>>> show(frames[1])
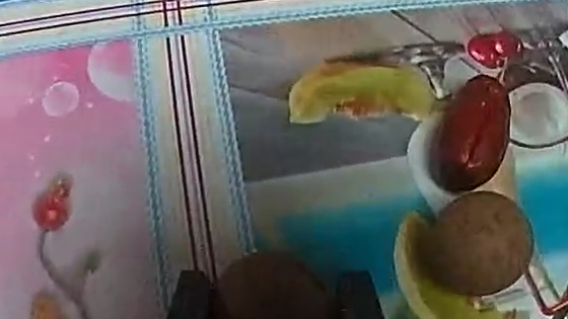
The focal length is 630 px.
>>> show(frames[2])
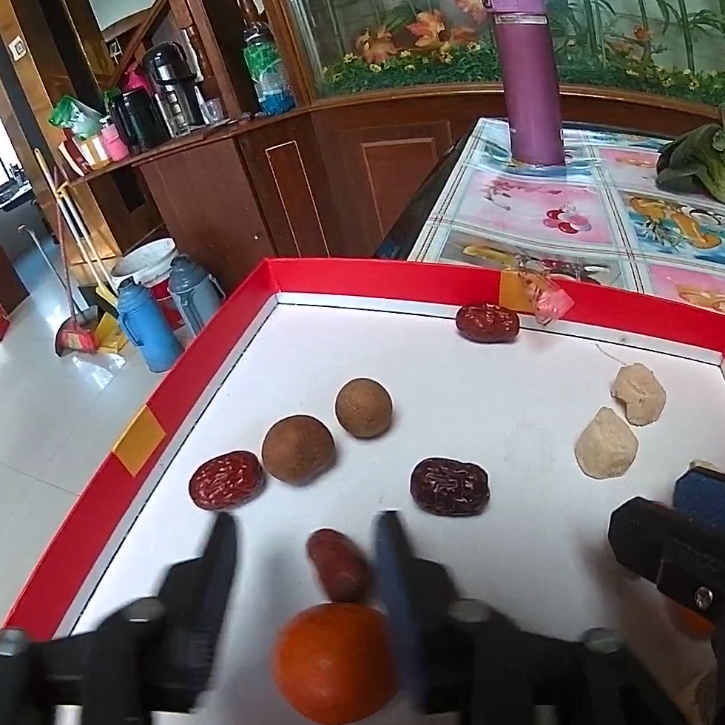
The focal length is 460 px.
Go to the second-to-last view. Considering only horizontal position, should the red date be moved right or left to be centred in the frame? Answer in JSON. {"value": "left"}
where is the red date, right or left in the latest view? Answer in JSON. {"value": "left"}
